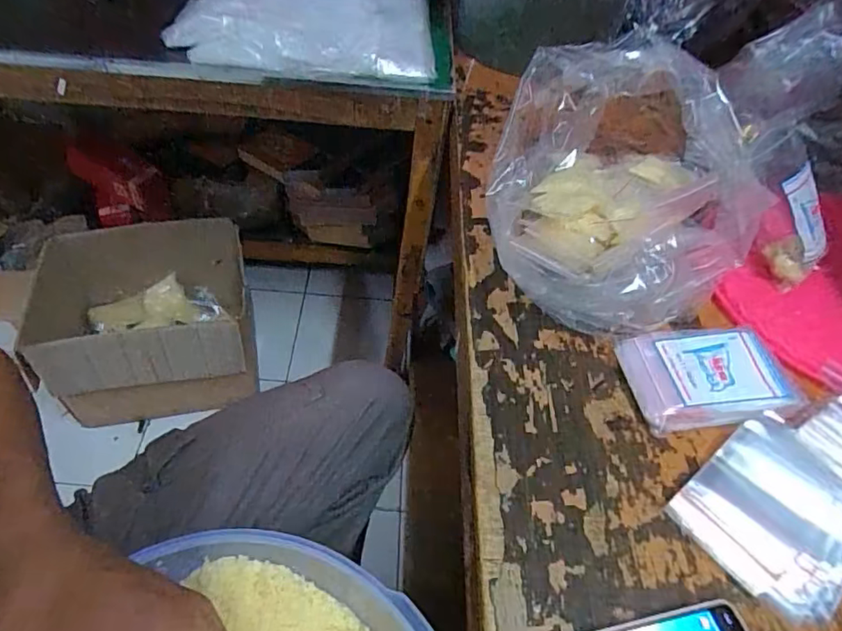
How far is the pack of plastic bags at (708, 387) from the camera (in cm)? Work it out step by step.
Opposite edges: (630, 389), (782, 368)
Real span ≈ 12.5 cm
Span in the image = sqrt((782 - 630)^2 + (389 - 368)^2) = 153 px
Focal length ≈ 530 px
Distance from the camera = focal length * real span / span in the image = 530 * 12.5 / 153 = 43.3 cm
